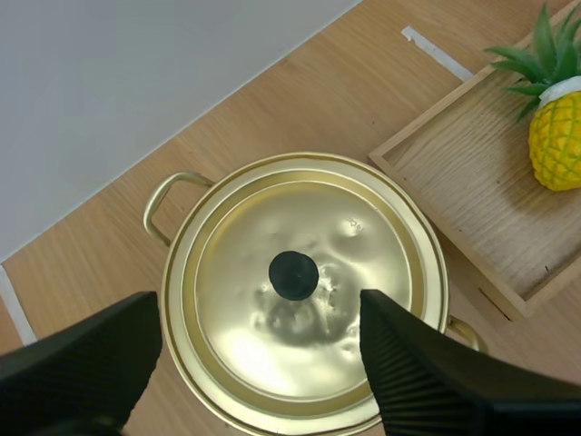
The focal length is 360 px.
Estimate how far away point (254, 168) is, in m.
0.240
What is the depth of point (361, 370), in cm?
19.3
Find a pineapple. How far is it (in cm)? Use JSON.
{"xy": [551, 68], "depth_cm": 25.2}
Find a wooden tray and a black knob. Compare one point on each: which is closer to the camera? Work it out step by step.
Wooden tray: at (509, 232), depth: about 26.6 cm
Black knob: at (293, 272), depth: about 18.6 cm
Compare the depths: 18.6 < 26.6
Closer: black knob
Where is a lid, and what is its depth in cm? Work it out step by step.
Pixel: (333, 231)
Edge pixels: (164, 294), (447, 294)
Size in pixels = 447 - 164 = 283 px
Real size: about 16.8 cm
Depth = focal length * real size / size in pixels = 360 * 16.8 / 283 = 21.4 cm
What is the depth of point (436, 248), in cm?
20.7
